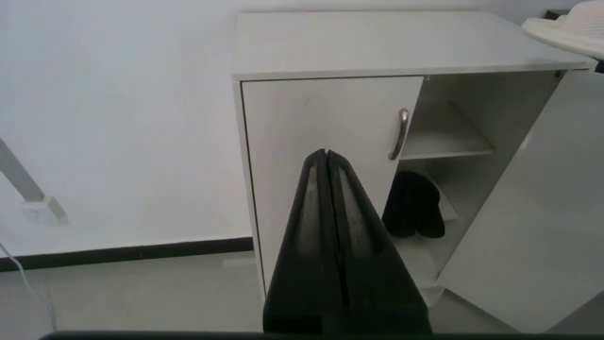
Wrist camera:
Q1. What depth would a depth sensor at the camera report for pixel (413, 195), in cm?
A1. It's about 81.4 centimeters away.

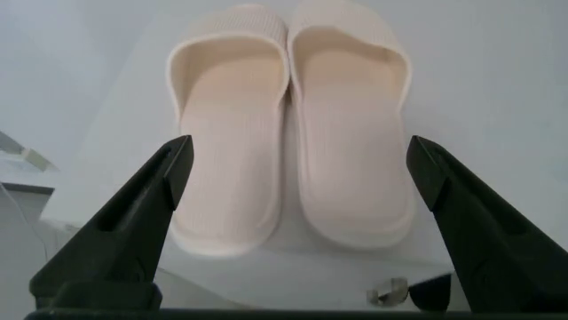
Q2. What depth would a depth sensor at the camera report for pixel (165, 136), in cm?
A2. It's about 25.3 centimeters away.

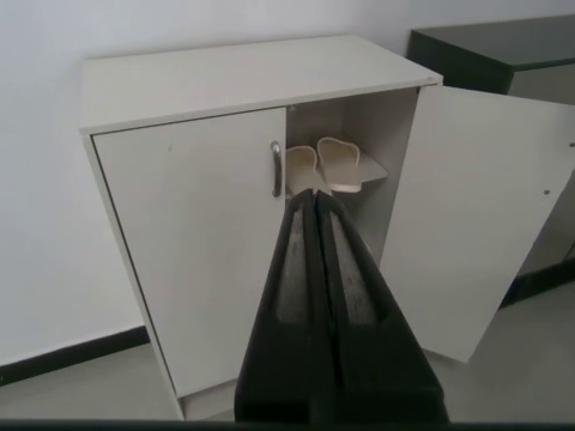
Q3. What depth would a depth sensor at the camera report for pixel (490, 389), in cm?
A3. It's about 112.6 centimeters away.

